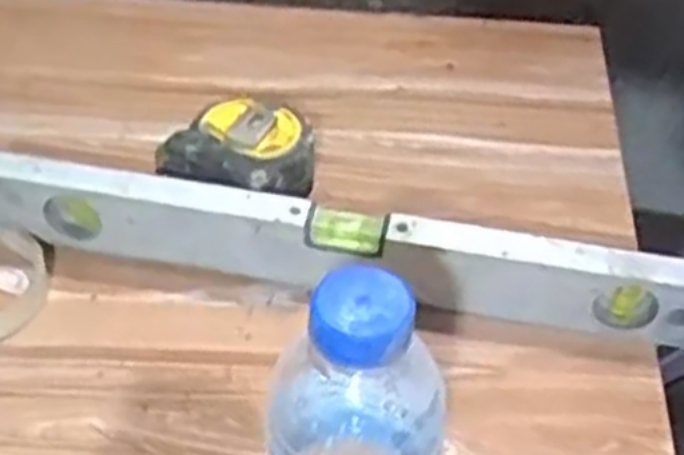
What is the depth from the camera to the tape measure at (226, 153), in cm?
62.9
